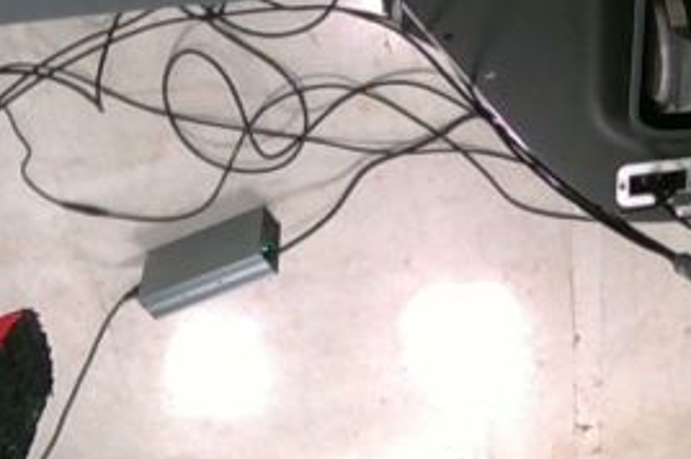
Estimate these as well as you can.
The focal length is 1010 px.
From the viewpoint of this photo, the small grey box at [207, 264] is 1409 millimeters away.
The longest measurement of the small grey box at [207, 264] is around 215 millimeters.
